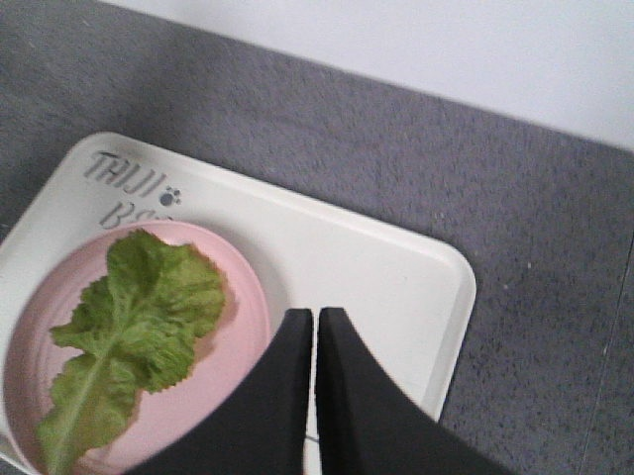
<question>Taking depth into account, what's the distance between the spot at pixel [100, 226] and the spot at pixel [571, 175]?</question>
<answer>16.1 inches</answer>
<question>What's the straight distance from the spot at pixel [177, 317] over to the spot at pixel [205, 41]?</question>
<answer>12.6 inches</answer>
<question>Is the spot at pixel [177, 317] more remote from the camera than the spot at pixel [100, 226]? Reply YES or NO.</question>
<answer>NO</answer>
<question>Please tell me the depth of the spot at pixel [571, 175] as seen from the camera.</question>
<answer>16.6 inches</answer>
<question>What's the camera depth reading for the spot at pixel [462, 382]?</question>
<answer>13.8 inches</answer>
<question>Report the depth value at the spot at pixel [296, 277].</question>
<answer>15.5 inches</answer>
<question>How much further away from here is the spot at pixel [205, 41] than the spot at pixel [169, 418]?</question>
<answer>7.5 inches</answer>
